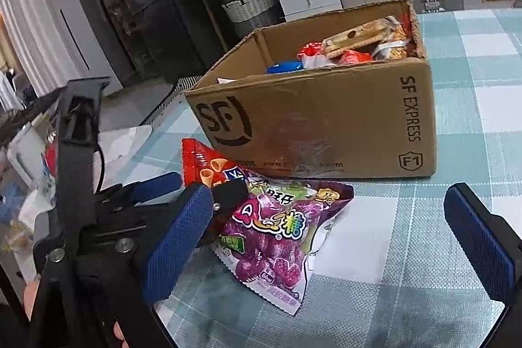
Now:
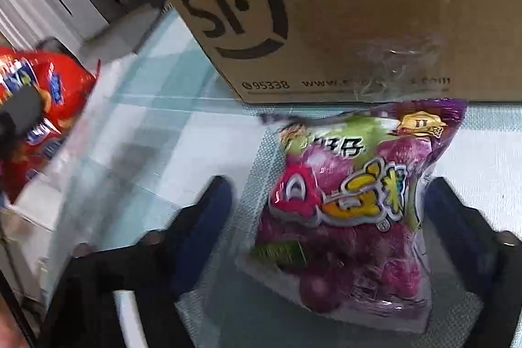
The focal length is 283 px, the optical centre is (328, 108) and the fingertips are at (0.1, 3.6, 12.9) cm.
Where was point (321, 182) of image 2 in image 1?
[262, 212]
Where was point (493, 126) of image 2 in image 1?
[377, 193]
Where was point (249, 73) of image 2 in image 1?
[232, 154]
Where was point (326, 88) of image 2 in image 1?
[275, 167]
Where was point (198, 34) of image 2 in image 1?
[205, 128]
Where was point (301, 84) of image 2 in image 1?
[261, 163]
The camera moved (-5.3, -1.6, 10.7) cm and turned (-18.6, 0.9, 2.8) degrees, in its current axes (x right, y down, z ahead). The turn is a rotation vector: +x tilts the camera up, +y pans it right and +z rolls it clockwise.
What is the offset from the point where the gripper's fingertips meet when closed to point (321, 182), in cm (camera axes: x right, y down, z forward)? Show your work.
Match in image 1: (262, 212)
Lens distortion: too large to triangulate
Depth by eye ≈ 10.0 cm
Right of the camera = (x - centre x) · depth / focal length = (321 - 328) · 10.0 / 283 = -0.2 cm
Down from the camera = (y - centre y) · depth / focal length = (182 - 108) · 10.0 / 283 = 2.6 cm
Offset = (right, down, depth) - fingertips = (-0.2, 2.6, 10.0) - (0.1, 3.6, 12.9) = (-0.3, -1.0, -2.9) cm
Between the fingers? maybe
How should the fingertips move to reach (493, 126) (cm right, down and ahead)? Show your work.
Match in image 1: (377, 193)
Lens distortion: too large to triangulate
Depth by eye ≈ 13.8 cm
Right of the camera ≈ 9.2 cm
Down from the camera ≈ 1.0 cm
Offset = (right, down, depth) - fingertips = (9.2, 1.0, 13.8) - (0.1, 3.6, 12.9) = (9.1, -2.6, 0.9) cm
Between the fingers? no
